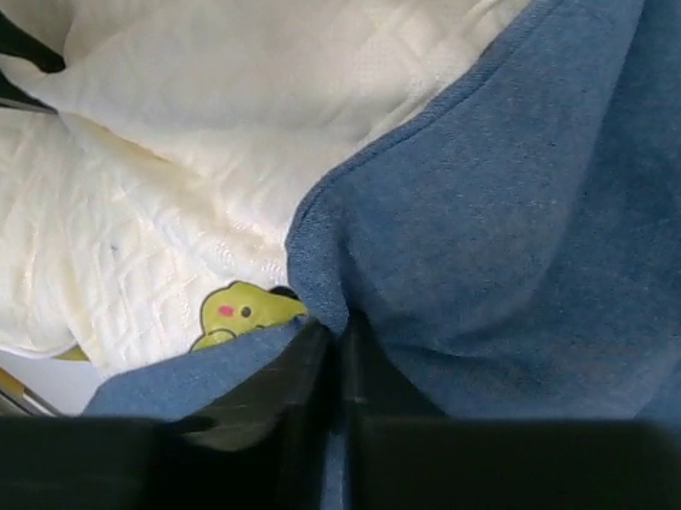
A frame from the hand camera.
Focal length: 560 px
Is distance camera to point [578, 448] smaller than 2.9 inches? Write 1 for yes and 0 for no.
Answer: 1
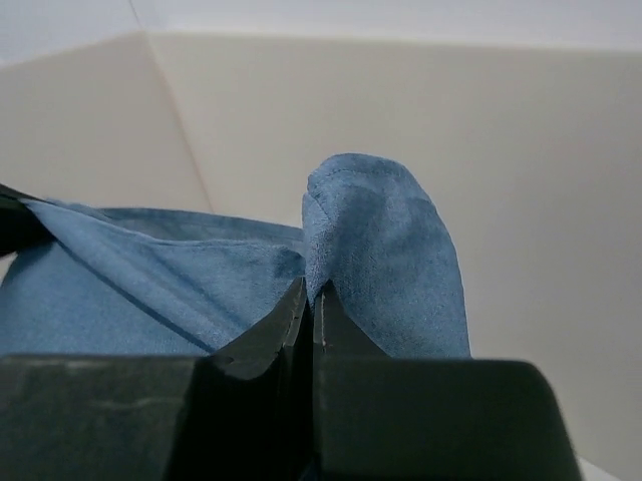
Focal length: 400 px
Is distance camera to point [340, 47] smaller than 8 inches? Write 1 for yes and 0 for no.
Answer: 0
